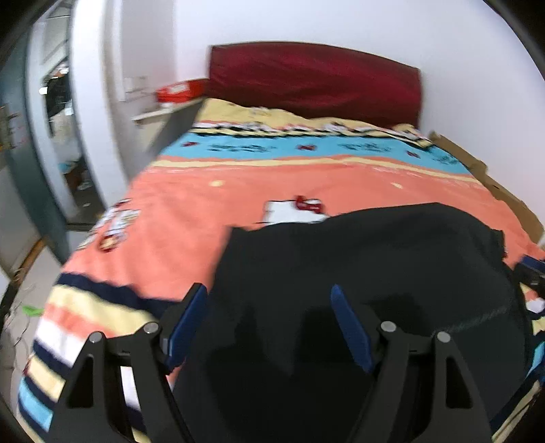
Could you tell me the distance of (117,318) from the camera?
0.736ft

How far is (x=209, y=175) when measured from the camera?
585 mm

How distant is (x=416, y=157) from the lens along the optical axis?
78.7 centimetres

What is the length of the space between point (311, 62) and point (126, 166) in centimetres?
119.0

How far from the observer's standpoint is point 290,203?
47.0 cm

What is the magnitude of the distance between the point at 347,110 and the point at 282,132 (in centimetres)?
54.4

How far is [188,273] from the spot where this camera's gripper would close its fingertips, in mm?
205

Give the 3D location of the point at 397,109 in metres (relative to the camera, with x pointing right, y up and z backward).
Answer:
(0.856, 0.805, -1.035)

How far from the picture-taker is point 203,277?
28.8 cm

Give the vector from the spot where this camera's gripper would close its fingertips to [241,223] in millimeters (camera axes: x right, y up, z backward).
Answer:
(-54, 46, -274)

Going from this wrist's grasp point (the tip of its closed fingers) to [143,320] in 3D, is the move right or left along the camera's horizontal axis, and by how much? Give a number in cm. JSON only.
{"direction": "left", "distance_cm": 16.8}

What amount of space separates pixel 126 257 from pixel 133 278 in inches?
2.43

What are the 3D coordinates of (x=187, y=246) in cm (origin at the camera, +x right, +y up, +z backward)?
(-14.1, -2.9, -33.9)

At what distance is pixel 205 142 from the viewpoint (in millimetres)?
840

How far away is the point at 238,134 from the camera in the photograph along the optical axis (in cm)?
90.0

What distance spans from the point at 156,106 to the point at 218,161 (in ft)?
2.43

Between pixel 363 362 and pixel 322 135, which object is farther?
pixel 322 135

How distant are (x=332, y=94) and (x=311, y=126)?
33.3 cm

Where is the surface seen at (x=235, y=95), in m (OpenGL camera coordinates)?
(-0.204, 0.811, -1.074)

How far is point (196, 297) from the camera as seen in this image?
9.7 centimetres

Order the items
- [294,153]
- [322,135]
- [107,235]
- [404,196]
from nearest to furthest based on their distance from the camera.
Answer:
[107,235], [404,196], [294,153], [322,135]

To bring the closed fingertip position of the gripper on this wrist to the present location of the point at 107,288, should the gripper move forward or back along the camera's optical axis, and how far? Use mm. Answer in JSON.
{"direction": "forward", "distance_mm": 131}

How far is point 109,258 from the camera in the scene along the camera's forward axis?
0.31m

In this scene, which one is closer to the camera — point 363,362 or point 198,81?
point 363,362

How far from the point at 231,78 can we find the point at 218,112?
0.831 ft

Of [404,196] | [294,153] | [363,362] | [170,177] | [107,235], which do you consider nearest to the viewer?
[363,362]

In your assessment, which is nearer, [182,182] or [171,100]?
[182,182]
